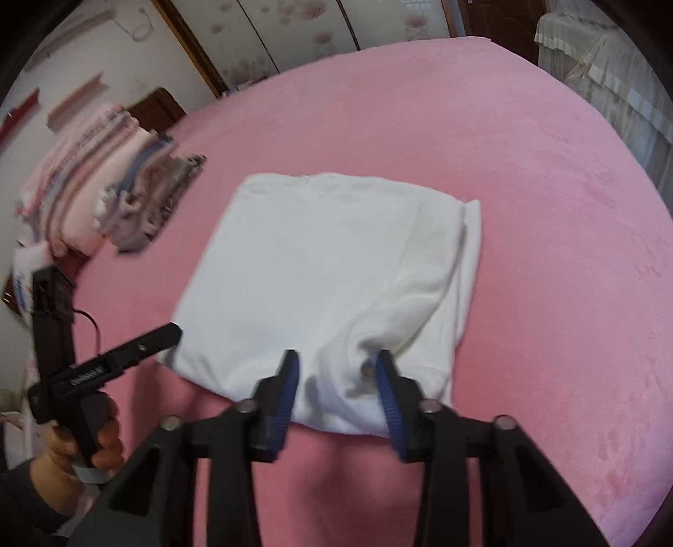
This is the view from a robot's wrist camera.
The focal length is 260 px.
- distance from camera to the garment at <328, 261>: 17.4 cm
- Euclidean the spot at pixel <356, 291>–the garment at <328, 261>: 3.2 cm
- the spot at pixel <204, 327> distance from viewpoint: 17.2 cm
